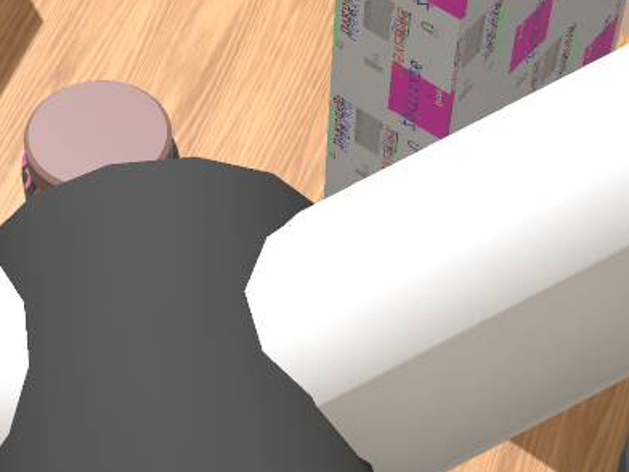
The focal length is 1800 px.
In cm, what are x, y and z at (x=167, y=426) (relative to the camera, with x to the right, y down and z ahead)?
(-3.2, 4.1, 39.0)

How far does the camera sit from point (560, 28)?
0.778 meters

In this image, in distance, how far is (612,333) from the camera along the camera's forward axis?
0.417m

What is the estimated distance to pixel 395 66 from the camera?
2.363ft

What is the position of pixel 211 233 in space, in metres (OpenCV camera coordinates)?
(-0.024, -0.001, 0.422)

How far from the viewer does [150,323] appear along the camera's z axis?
405mm

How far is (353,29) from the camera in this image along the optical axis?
0.722 m

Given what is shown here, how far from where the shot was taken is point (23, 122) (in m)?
0.869

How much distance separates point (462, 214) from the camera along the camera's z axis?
1.360 ft

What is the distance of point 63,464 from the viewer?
39.2cm

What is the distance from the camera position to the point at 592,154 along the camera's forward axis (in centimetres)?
41.5
